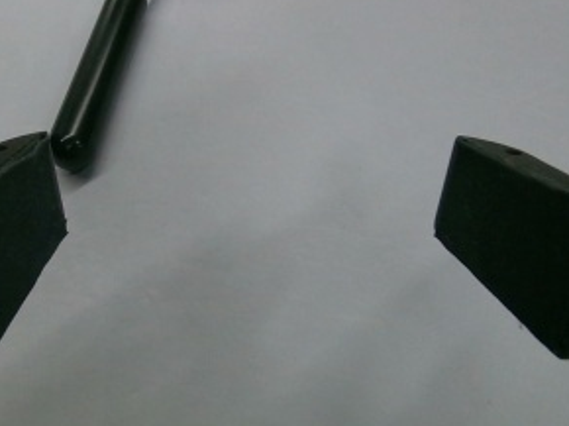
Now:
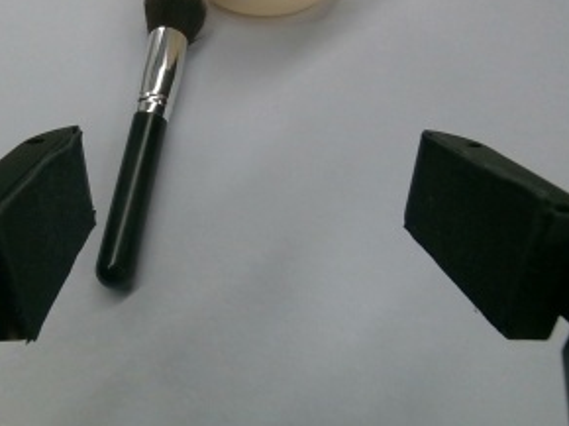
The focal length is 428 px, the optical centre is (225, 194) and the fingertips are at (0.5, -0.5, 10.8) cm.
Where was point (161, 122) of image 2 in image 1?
[141, 0]
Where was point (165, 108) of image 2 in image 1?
out of view
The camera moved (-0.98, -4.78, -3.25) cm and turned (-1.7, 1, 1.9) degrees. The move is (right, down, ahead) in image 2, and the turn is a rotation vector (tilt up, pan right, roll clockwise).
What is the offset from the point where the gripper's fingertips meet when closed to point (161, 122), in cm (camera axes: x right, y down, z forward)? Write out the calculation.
Same point in image 1: (141, 0)
Lens distortion: small
Without the rotation = (141, 0) rotated by (1.7, -1, -1.9) degrees = (125, -13)
Disparity in y = -13 - 122 = -135 px
Pixels from centre = -13 - 194 = -207 px
Depth = (focal length * move down - pixels from centre * move ahead) / disparity = (428 * (-4.78) - (-207) * (-3.25)) / (-135) = (-2045.84 - 672.75) / (-135) = -2718.59 / (-135) = 20.1 cm
Right of the camera = (x - centre x) * depth / focal length = (161 - 225) * 20.1 / 428 = -3.0 cm
Down from the camera = (y - centre y) * depth / focal length = (122 - 194) * 20.1 / 428 = -3.4 cm
Offset = (right, down, depth) - fingertips = (-3.0, -3.4, 20.1) - (0.5, -0.5, 10.8) = (-3.5, -2.9, 9.3) cm
Between the fingers? no
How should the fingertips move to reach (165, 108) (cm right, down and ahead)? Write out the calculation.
Same point in image 1: out of view, so can't triangulate
Estimated depth ~ 20.6 cm
Right of the camera = (x - centre x) * depth / focal length = (165 - 225) * 20.6 / 428 = -2.9 cm
Down from the camera = (y - centre y) * depth / focal length = (108 - 194) * 20.6 / 428 = -4.1 cm
Offset = (right, down, depth) - fingertips = (-2.9, -4.1, 20.6) - (0.5, -0.5, 10.8) = (-3.4, -3.6, 9.8) cm
Between the fingers? no
